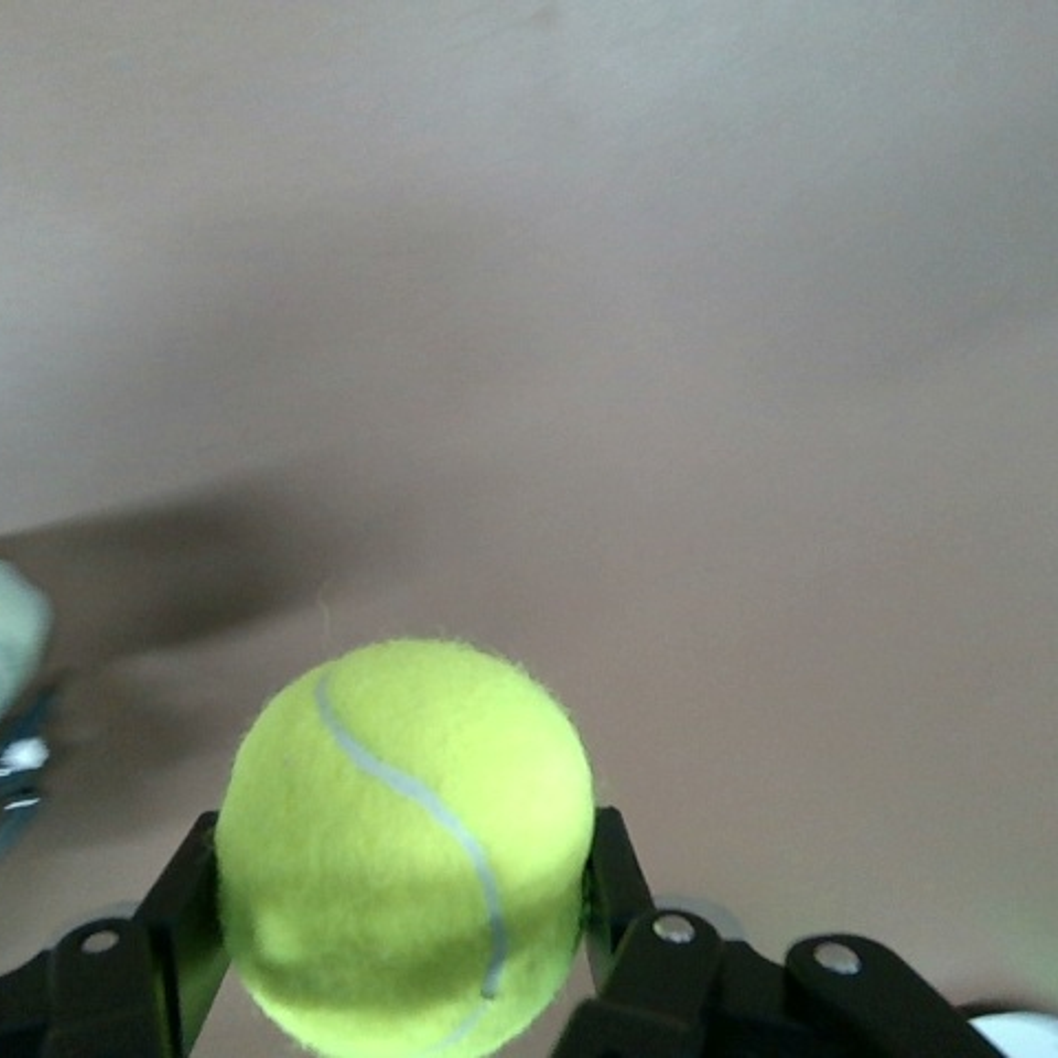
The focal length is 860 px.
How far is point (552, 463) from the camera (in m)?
0.41
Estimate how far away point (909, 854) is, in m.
0.52
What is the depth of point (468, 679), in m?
0.14
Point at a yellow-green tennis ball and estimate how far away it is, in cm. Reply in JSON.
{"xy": [406, 847], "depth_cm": 11.7}
